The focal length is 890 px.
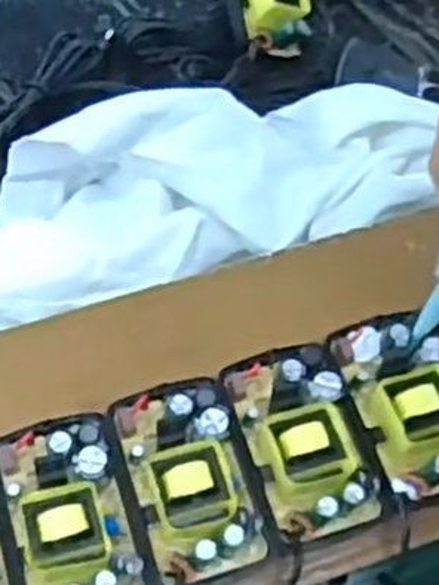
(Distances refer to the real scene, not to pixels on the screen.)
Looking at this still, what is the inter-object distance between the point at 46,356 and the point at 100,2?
0.225 m

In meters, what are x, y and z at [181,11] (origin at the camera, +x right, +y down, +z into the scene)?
(-0.020, -0.150, 0.471)

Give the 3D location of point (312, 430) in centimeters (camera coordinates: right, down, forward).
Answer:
(3.1, 4.7, 30.6)

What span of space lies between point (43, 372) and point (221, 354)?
2.70 inches

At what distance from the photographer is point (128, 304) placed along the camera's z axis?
0.342m

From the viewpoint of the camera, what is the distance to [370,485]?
30.7cm

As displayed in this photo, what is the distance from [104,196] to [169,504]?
0.539ft

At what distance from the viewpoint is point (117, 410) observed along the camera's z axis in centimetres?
31.8

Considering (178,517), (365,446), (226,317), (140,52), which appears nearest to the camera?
(178,517)

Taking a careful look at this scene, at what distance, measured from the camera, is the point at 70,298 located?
354mm

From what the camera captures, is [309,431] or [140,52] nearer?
[309,431]

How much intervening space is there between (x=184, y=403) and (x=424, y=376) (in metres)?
0.085

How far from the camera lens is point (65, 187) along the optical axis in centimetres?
40.0

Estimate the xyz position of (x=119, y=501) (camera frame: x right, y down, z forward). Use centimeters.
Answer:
(-3.4, 7.1, 30.5)

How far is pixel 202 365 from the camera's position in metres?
0.343

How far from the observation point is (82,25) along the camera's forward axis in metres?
0.463

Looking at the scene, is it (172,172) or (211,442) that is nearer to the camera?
(211,442)

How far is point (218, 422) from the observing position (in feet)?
0.995

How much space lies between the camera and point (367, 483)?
0.306 m

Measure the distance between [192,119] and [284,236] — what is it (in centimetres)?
6.6

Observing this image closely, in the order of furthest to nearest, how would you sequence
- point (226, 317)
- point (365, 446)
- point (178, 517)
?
point (226, 317) > point (365, 446) > point (178, 517)

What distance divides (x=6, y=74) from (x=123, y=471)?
0.761ft

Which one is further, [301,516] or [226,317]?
[226,317]
